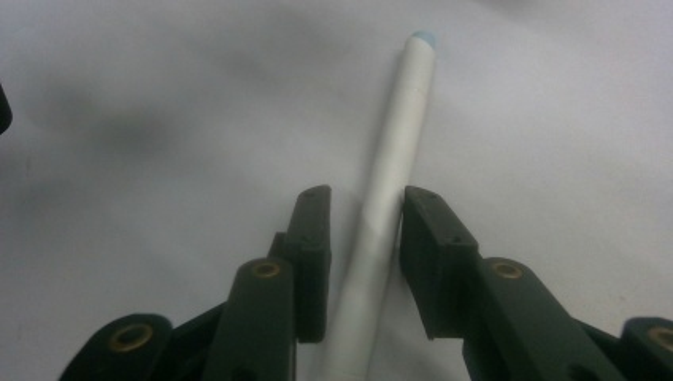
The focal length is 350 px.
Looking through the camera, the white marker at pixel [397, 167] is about 9.7 cm away.
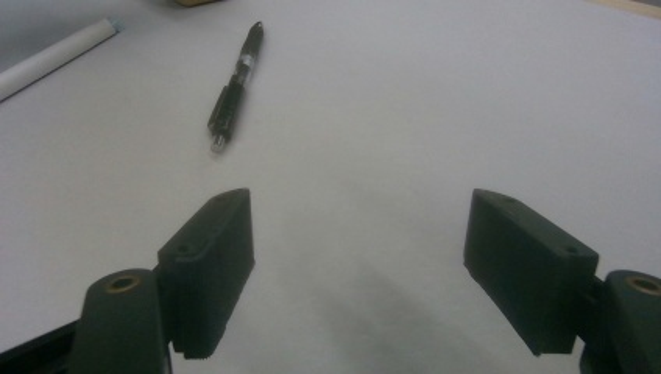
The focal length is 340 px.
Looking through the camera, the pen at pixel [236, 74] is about 21.8 cm away.
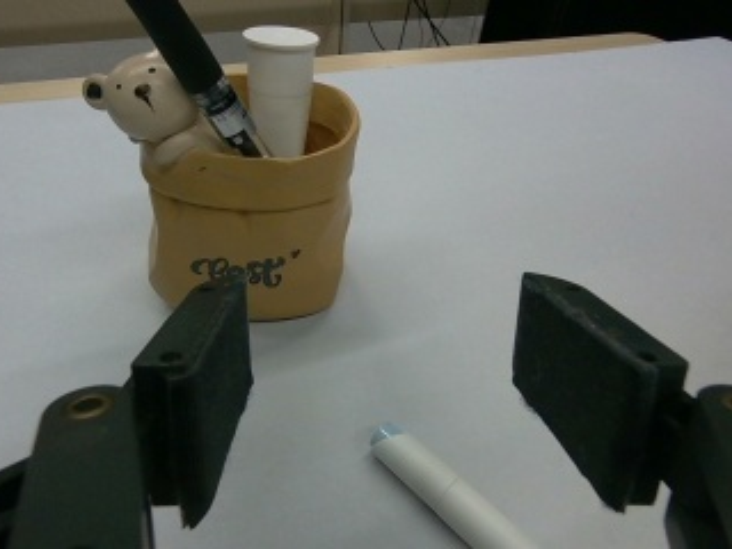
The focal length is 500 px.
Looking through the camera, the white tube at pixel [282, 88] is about 17.4 cm away.
